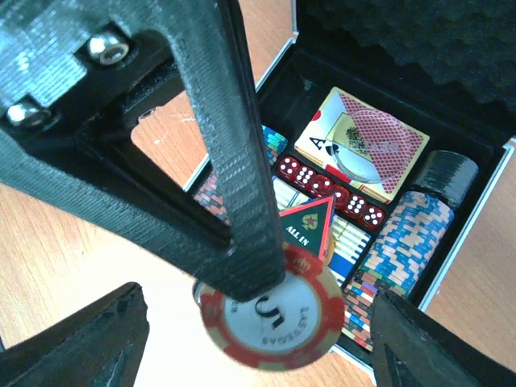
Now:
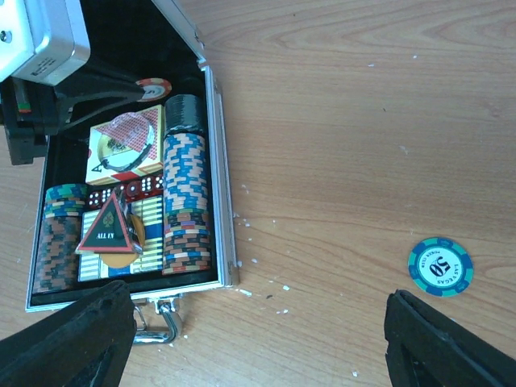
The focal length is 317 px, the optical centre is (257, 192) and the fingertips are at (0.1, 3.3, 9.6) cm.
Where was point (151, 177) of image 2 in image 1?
[365, 203]
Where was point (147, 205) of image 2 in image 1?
[350, 234]
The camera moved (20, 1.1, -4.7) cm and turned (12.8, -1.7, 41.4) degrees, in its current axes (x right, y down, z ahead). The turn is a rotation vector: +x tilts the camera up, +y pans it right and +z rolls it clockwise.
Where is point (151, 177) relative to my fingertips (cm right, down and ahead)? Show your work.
In image 1: (365, 203)
Lens distortion: small
With the camera's turn undone = (365, 203) rotated by (-12.8, 1.7, -41.4) degrees = (380, 190)
Parallax in x = 380 − 151 = 229 px
Pixels from centre = 380 − 257 = 123 px
Depth = (focal length × move right − pixels from centre × move ahead) / parallax = (317 × 20 − 123 × (-4.7)) / 229 = (6340 − (-578.1)) / 229 = 6918.1 / 229 = 30.2 cm
Right of the camera = (x − centre x) × depth / focal length = (151 − 257) × 30.2 / 317 = -10.1 cm
Down from the camera = (y − centre y) × depth / focal length = (177 − 192) × 30.2 / 317 = -1.4 cm
From the fingertips = (right, down, depth) − fingertips = (-10.1, -1.4, 30.2) − (0.1, 3.3, 9.6) = (-10.2, -4.7, 20.6) cm
Between the fingers? no
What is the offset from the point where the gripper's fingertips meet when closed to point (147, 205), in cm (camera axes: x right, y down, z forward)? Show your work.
In image 1: (350, 234)
Lens distortion: small
With the camera's turn undone = (350, 234) rotated by (-12.8, 1.7, -41.4) degrees = (392, 223)
Parallax in x = 392 − 147 = 245 px
Pixels from centre = 392 − 257 = 135 px
Depth = (focal length × move right − pixels from centre × move ahead) / parallax = (317 × 20 − 135 × (-4.7)) / 245 = (6340 − (-634.5)) / 245 = 6974.5 / 245 = 28.5 cm
Right of the camera = (x − centre x) × depth / focal length = (147 − 257) × 28.5 / 317 = -9.9 cm
Down from the camera = (y − centre y) × depth / focal length = (205 − 192) × 28.5 / 317 = 1.2 cm
From the fingertips = (right, down, depth) − fingertips = (-9.9, 1.2, 28.5) − (0.1, 3.3, 9.6) = (-10.0, -2.1, 18.9) cm
Between the fingers? no
